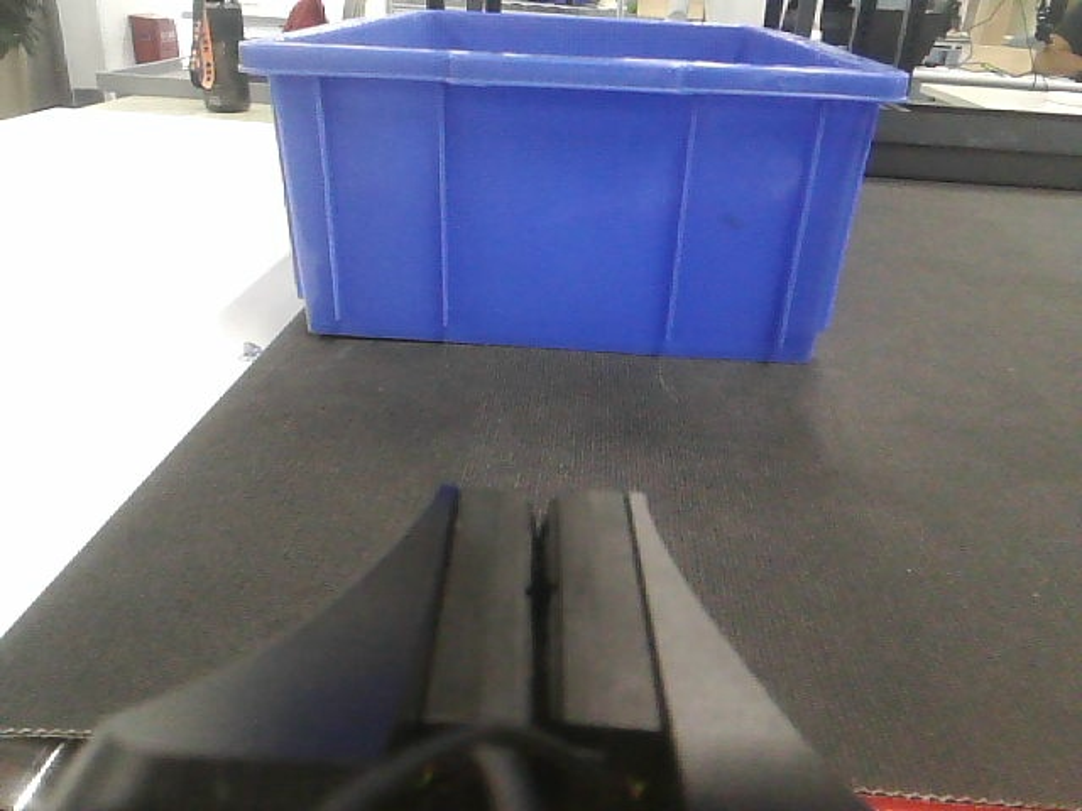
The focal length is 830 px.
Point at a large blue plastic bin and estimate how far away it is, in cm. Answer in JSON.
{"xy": [575, 203], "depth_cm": 47.4}
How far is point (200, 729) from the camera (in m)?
0.066
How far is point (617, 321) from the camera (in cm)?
50.5
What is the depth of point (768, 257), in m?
0.482
